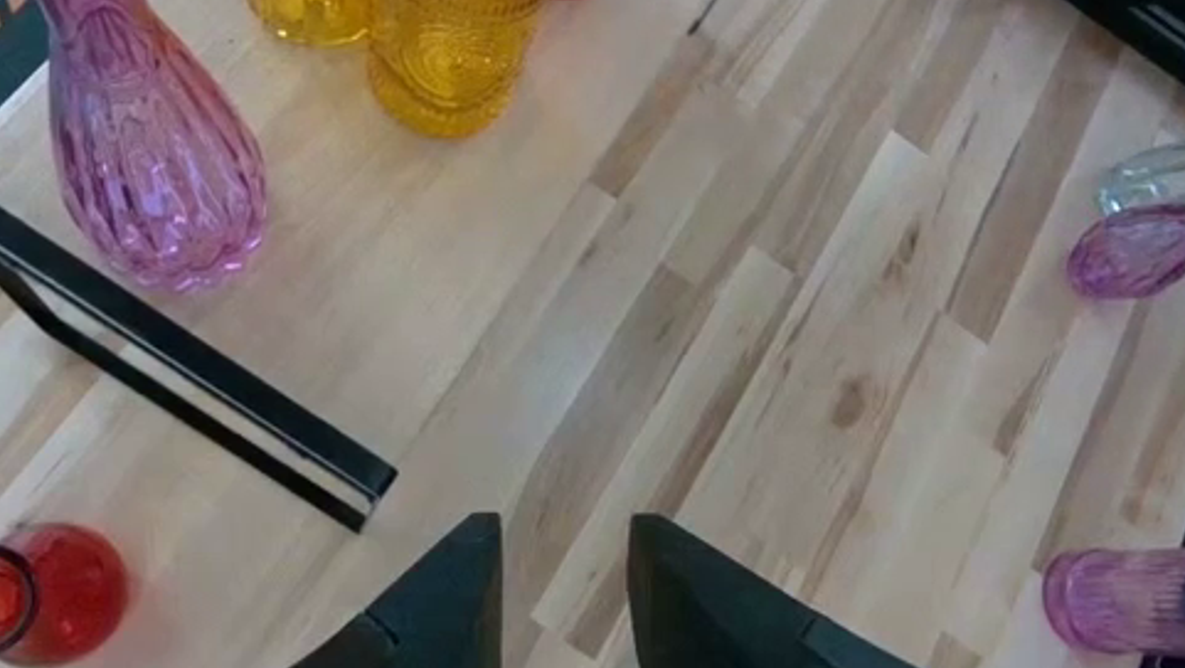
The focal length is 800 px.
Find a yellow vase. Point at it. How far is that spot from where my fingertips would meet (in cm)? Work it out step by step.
Where the fingertips would meet: at (576, 551), depth ≈ 11.0 cm
Yellow vase: at (457, 8), depth ≈ 25.7 cm
Forward = object depth − fingertip depth = 25.7 − 11.0 = 14.7 cm
Right of the fingertips ≈ -2.5 cm
Down from the fingertips ≈ -14.9 cm
Distance = √(forward² + right² + down²) = √(14.7² + (-2.5)² + (-14.9)²) = 21.1 cm
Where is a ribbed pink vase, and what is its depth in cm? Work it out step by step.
Pixel: (156, 144)
Edge pixels: (51, 138), (220, 90)
Size in the image = √((220 − 51)² + (138 − 90)²) = 176 px
Physical size ≈ 5.0 cm
Depth = focal length × physical size ÷ size in the image = 800 × 5.0 ÷ 176 = 22.7 cm
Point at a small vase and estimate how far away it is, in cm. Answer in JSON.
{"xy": [1141, 247], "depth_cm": 51.9}
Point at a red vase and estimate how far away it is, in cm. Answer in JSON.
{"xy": [23, 597], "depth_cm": 31.0}
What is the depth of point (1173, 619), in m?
0.434
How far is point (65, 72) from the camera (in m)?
0.208
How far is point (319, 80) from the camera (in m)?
0.328
